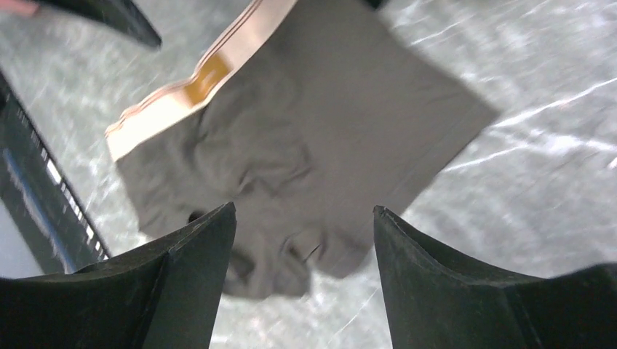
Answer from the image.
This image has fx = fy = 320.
gap fingertips the beige waistband at (182, 96): 21.1 cm
distance from fingertips to the underwear at (313, 125): 13.4 cm
